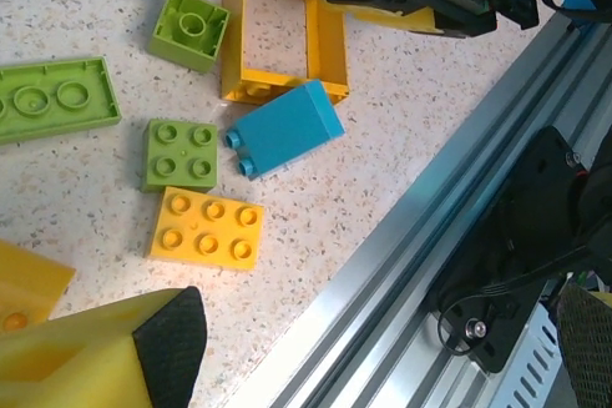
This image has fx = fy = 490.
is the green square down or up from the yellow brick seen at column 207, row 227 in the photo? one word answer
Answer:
up
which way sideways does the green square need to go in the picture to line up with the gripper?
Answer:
right
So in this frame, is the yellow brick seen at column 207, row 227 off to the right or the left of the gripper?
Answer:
left
